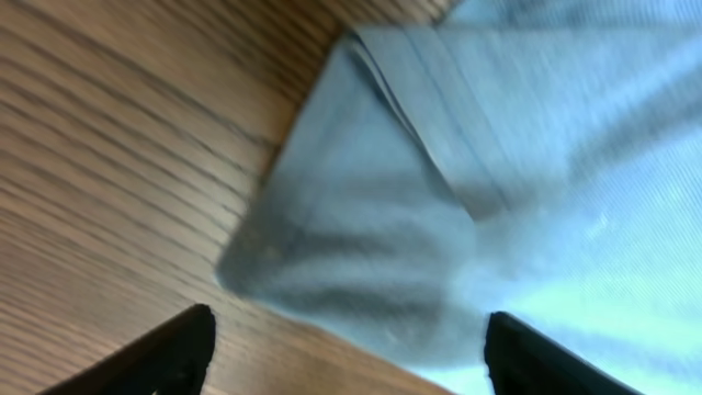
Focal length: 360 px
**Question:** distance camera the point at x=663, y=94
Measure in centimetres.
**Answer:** about 9.3 cm

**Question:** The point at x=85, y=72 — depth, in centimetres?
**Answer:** about 9.3 cm

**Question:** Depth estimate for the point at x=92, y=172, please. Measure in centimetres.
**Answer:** about 10.5 cm

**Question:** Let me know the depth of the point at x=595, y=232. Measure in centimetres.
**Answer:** about 11.3 cm

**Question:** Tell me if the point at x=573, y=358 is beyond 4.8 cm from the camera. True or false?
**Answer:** true

